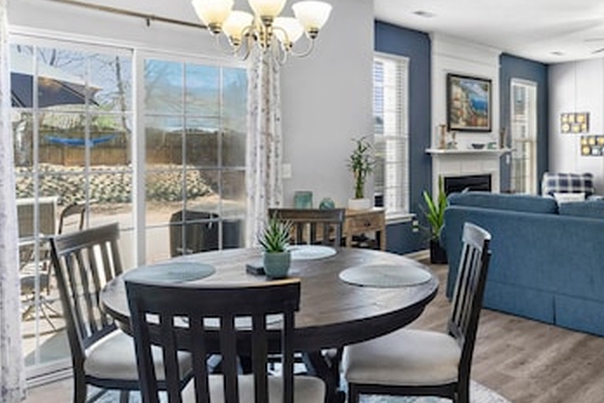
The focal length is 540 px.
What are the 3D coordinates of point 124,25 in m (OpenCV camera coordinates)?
(-1.14, -1.15, 3.52)

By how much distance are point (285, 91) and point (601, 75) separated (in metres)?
6.18

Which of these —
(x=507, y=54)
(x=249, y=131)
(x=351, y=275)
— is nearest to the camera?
(x=351, y=275)

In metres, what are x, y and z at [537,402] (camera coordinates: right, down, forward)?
(1.27, 1.07, 2.93)

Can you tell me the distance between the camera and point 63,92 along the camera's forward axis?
3407 millimetres

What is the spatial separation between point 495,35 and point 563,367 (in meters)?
4.64

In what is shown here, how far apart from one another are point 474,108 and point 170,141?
187 inches

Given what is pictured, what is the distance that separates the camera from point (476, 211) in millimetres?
4400

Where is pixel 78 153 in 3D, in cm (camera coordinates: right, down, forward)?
(-137, -31, 349)

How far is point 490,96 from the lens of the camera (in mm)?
7442

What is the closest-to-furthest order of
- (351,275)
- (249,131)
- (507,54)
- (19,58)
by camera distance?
(351,275) → (19,58) → (249,131) → (507,54)

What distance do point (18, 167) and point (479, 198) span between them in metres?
3.37

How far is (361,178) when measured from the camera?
4.87 meters

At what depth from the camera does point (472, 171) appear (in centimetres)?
719

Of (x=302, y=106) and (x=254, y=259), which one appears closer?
(x=254, y=259)

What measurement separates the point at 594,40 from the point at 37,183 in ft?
22.0

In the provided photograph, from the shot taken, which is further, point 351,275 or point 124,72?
point 124,72

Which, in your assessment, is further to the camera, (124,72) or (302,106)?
(302,106)

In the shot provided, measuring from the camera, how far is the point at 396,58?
6.16m

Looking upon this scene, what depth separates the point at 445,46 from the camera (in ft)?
21.9

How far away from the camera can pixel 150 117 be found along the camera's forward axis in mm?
3730

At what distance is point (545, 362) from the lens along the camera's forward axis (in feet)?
11.2

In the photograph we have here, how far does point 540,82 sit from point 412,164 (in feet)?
12.2
